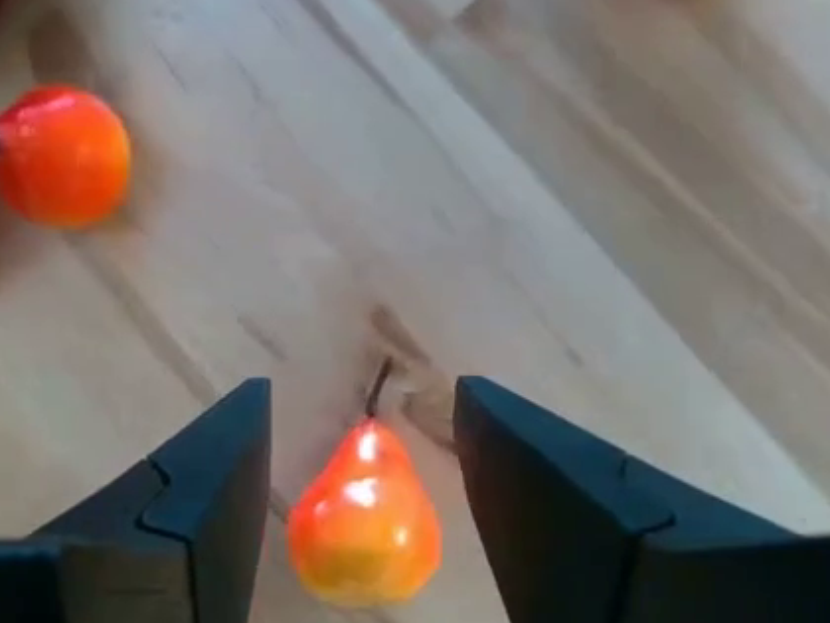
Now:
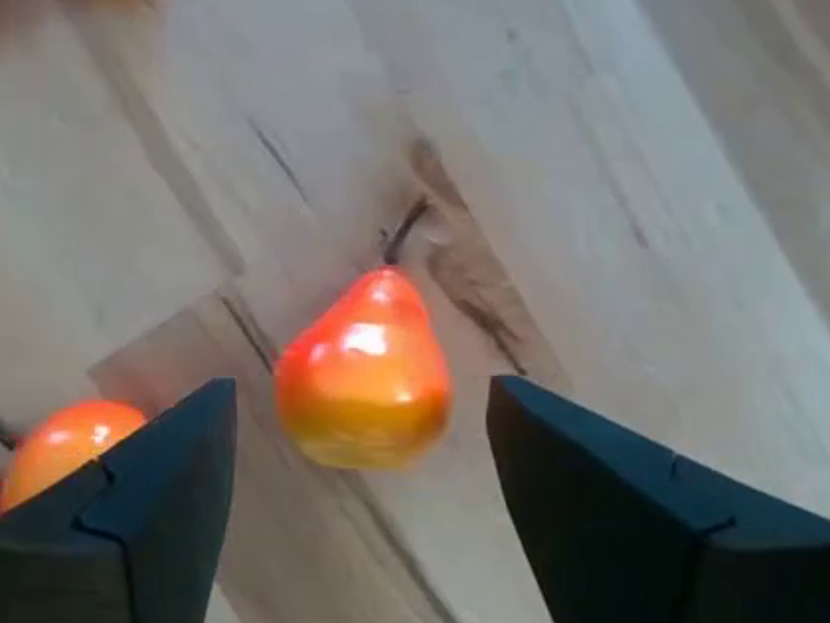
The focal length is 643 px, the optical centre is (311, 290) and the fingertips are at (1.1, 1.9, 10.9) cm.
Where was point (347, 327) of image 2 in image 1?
[344, 482]
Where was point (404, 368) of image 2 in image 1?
[396, 516]
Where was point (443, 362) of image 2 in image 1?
[427, 504]
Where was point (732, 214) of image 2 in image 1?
[646, 331]
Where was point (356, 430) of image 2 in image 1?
[363, 572]
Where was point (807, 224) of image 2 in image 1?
[710, 332]
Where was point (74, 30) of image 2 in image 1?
[80, 259]
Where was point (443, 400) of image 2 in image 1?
[431, 535]
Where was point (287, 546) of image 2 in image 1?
out of view
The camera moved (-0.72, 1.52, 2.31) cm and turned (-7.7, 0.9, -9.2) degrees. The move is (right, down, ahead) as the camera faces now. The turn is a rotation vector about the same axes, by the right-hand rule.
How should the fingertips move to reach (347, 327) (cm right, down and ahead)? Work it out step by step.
Match in image 1: (344, 482)
Lens distortion: small
With the camera's turn undone = (344, 482) rotated by (7.7, -0.9, 9.2) degrees = (310, 393)
Disparity in y = 393 - 327 = 66 px
Pixels from centre = 393 - 290 = 103 px
Depth = (focal length * move down - pixels from centre * move ahead) / disparity = (643 * 1.52 - 103 * 2.31) / 66 = (977.36 - 237.93) / 66 = 739.43 / 66 = 11.2 cm
Right of the camera = (x - centre x) * depth / focal length = (347 - 311) * 11.2 / 643 = 0.6 cm
Down from the camera = (y - centre y) * depth / focal length = (327 - 290) * 11.2 / 643 = 0.6 cm
From the fingertips = (right, down, depth) - fingertips = (0.6, 0.6, 11.2) - (1.1, 1.9, 10.9) = (-0.5, -1.3, 0.3) cm
Is that point where the fingertips would close? maybe
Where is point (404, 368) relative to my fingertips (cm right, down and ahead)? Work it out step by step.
Match in image 1: (396, 516)
Lens distortion: small
With the camera's turn undone = (396, 516) rotated by (7.7, -0.9, 9.2) degrees = (354, 432)
Disparity in y = 432 - 368 = 64 px
Pixels from centre = 432 - 290 = 142 px
Depth = (focal length * move down - pixels from centre * move ahead) / disparity = (643 * 1.52 - 142 * 2.31) / 64 = (977.36 - 328.02) / 64 = 649.34 / 64 = 10.1 cm
Right of the camera = (x - centre x) * depth / focal length = (404 - 311) * 10.1 / 643 = 1.5 cm
Down from the camera = (y - centre y) * depth / focal length = (368 - 290) * 10.1 / 643 = 1.2 cm
From the fingertips = (right, down, depth) - fingertips = (1.5, 1.2, 10.1) - (1.1, 1.9, 10.9) = (0.4, -0.7, -0.8) cm
Is that point where the fingertips would close? yes
